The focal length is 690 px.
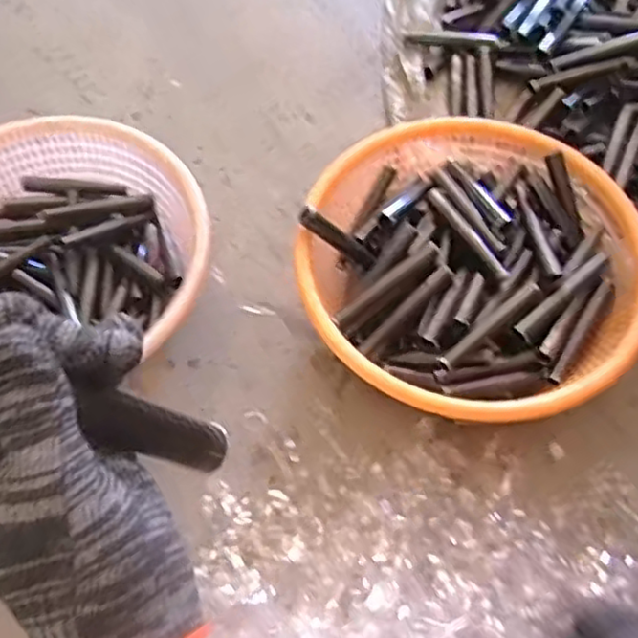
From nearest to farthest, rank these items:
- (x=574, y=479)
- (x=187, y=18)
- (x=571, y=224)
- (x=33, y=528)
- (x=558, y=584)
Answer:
(x=33, y=528), (x=558, y=584), (x=574, y=479), (x=571, y=224), (x=187, y=18)

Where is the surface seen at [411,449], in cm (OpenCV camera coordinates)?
(10.6, 15.3, 80.8)

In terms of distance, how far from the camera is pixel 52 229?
0.92 m

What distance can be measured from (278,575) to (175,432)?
19.37 inches

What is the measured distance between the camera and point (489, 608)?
2.183 feet

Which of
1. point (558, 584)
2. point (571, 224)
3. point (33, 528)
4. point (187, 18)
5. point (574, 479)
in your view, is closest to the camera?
point (33, 528)

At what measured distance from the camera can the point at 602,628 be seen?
20.30 inches

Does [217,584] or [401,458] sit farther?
[401,458]

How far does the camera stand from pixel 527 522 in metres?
0.74

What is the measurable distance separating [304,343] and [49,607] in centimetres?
68.6

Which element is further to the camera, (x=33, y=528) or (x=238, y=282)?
(x=238, y=282)

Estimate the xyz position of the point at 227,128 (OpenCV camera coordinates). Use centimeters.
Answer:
(-14.4, -29.1, 105.4)

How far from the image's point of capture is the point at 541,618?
666 millimetres

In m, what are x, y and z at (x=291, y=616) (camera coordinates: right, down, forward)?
(-0.029, 0.294, 0.670)

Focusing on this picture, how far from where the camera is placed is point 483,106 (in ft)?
3.53

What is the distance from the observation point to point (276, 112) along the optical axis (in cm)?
107.3

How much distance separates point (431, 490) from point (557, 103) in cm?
60.0

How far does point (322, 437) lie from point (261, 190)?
38.5 cm

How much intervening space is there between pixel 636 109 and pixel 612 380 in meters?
0.49

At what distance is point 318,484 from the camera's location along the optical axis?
798 mm

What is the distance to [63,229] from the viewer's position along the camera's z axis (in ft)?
2.99

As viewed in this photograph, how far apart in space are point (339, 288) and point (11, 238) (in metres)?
0.45
